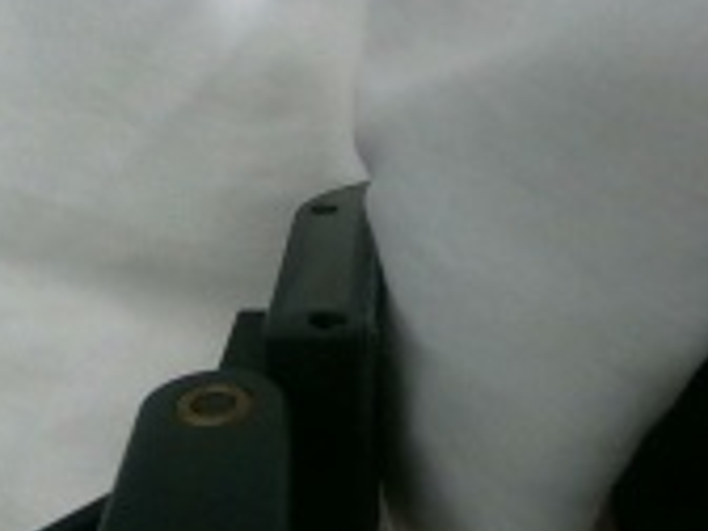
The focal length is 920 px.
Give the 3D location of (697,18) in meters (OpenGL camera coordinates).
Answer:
(0.023, 0.017, -0.060)

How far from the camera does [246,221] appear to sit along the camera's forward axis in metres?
0.116

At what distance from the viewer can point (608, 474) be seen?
7.9 centimetres

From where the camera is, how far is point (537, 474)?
0.260 feet

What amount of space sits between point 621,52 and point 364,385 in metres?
0.034

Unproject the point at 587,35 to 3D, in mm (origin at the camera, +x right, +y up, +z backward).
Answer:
(18, 17, -67)

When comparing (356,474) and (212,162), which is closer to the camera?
(356,474)

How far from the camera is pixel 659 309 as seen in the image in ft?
0.231

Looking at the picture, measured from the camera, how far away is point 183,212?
0.393ft

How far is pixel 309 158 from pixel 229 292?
0.070 ft

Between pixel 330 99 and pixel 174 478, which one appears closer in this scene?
pixel 174 478

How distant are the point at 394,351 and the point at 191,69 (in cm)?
4.9

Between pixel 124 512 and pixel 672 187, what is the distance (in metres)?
0.044

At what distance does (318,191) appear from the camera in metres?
0.112

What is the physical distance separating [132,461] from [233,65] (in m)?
0.058

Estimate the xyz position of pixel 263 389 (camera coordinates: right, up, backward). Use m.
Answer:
(-0.007, -0.010, -0.075)

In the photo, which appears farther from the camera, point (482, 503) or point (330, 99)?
point (330, 99)

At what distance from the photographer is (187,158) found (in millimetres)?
117

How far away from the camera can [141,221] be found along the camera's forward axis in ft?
0.404

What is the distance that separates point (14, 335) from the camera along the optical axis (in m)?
0.131

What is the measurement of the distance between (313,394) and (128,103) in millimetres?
59
